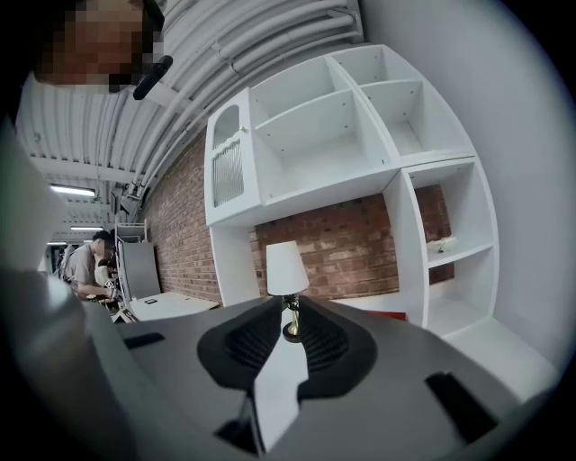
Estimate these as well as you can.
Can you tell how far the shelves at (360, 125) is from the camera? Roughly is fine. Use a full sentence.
The camera depth at the shelves at (360, 125) is 410 millimeters.
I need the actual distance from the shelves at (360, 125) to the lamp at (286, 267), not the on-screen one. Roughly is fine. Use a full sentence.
In the real scene, the shelves at (360, 125) and the lamp at (286, 267) are separated by 592 millimeters, point to point.
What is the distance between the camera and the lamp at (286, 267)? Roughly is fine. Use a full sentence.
As far as I can tell, the lamp at (286, 267) is 442 millimeters from the camera.
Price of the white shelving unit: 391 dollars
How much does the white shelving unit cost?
The white shelving unit costs 391 dollars.
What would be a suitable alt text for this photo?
A wide-angle view of a gripper in front of a small lamp, with a white shelving unit behind it.
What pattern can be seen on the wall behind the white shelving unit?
Reddish-brown brickwork
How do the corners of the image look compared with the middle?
The corners are dark, while the middle is brighter.
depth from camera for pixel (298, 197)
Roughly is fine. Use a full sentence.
The distance between the lens and pixel (298, 197) is 411 millimeters.
